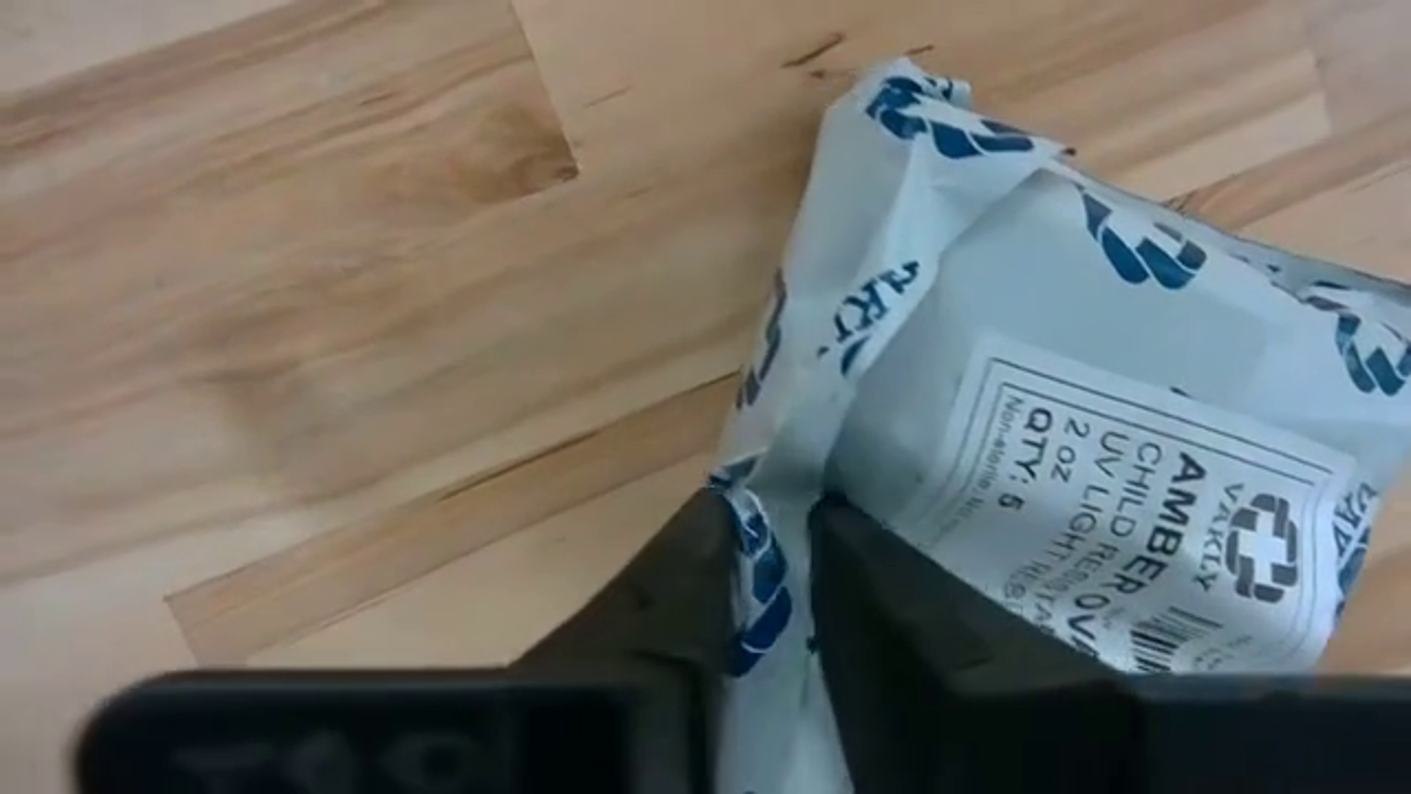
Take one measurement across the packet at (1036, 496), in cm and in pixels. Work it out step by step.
Real size ~ 8.6 cm
Edges: (737, 401), (1346, 595)
Apparent size = sqrt((1346 - 737)**2 + (595 - 401)**2) = 639 px
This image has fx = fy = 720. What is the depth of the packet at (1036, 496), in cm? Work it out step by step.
Depth = focal length * real size / apparent size = 720 * 8.6 / 639 = 9.7 cm
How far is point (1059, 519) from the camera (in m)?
0.091
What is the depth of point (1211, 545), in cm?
9.2
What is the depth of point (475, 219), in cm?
12.1
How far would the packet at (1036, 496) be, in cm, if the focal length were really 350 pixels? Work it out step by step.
Depth = focal length * real size / apparent size = 350 * 8.6 / 639 = 4.7 cm
